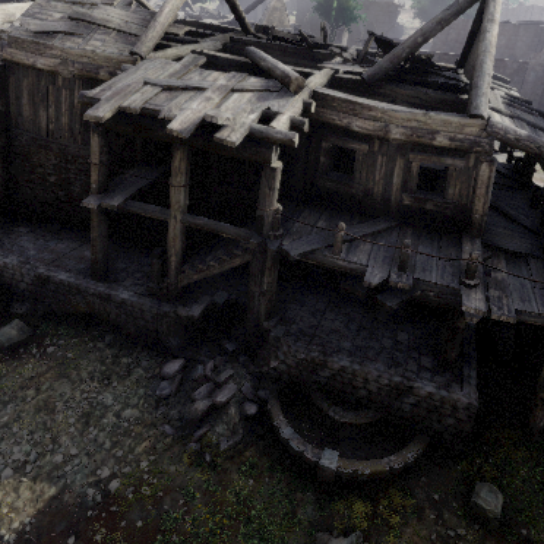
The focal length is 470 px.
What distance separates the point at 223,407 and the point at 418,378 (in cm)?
469

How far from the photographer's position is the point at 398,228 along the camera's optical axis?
39.3 feet

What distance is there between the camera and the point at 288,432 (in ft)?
37.0

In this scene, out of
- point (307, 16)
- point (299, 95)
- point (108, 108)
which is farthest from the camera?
point (307, 16)

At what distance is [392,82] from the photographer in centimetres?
1314

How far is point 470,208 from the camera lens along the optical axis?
37.8 feet

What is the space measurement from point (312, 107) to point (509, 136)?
188 inches

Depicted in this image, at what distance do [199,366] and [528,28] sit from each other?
156 feet

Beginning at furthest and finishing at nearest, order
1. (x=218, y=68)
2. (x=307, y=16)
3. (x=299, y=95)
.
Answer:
(x=307, y=16)
(x=218, y=68)
(x=299, y=95)

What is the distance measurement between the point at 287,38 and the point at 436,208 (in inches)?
380

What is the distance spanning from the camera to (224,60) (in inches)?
553

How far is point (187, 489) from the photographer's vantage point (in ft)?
36.0

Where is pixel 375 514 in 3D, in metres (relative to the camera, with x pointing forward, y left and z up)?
(10.50, -2.18, -4.86)

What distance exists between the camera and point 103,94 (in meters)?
10.7

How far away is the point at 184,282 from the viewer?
12.7m

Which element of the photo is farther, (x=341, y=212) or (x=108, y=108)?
(x=341, y=212)

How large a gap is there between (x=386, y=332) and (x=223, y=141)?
21.9 ft

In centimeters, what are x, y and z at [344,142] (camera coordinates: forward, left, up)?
(1173, -191, 341)

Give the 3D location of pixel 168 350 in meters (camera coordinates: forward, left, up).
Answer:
(13.22, 2.69, -1.95)

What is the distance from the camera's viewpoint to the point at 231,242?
12346mm

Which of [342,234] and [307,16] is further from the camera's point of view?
[307,16]

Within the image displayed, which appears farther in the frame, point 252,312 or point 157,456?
point 252,312

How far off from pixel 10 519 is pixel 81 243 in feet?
24.8
